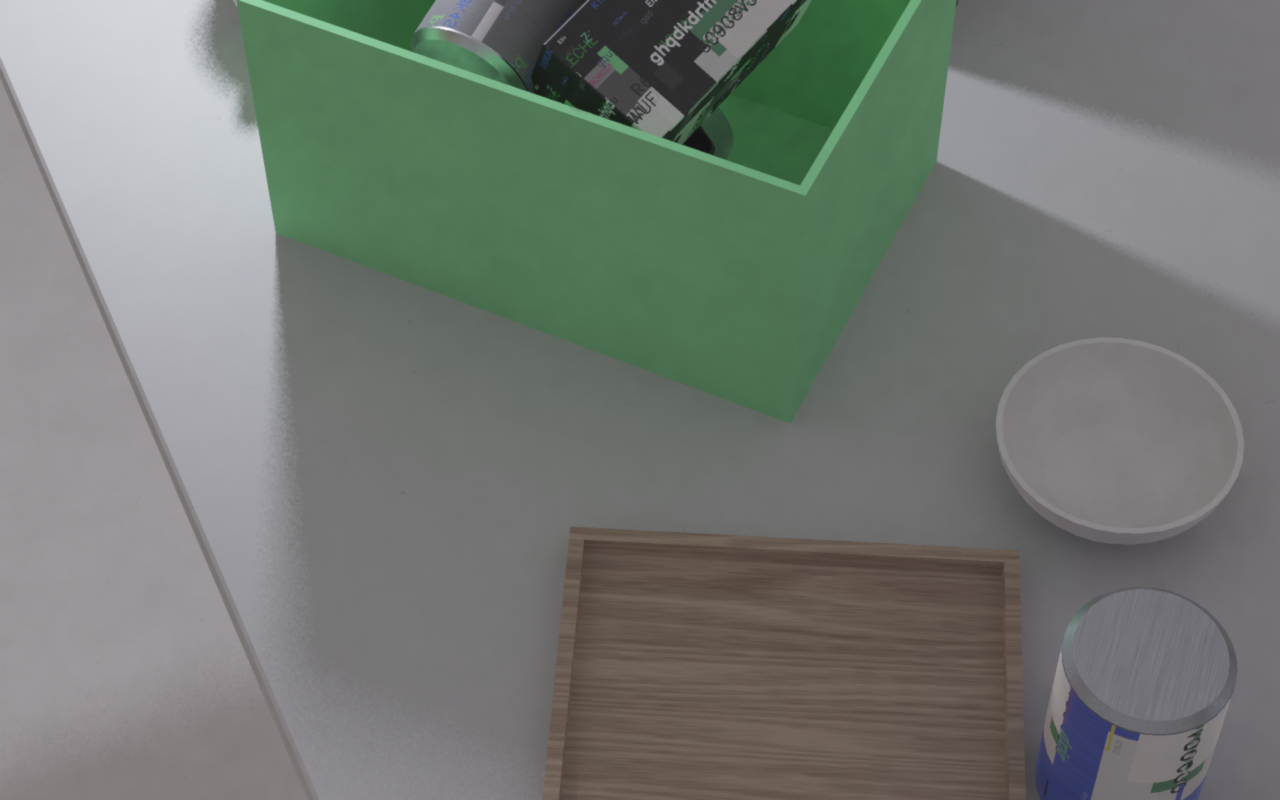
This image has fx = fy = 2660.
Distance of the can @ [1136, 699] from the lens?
Along the camera's viewing axis, the can @ [1136, 699] is 1.11 meters out.
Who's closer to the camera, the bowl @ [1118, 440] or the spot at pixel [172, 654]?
Depth-wise, of the bowl @ [1118, 440] and the spot at pixel [172, 654], the nearer is the bowl @ [1118, 440].
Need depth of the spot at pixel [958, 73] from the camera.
Looking through the camera, the spot at pixel [958, 73] is about 1.49 meters away.
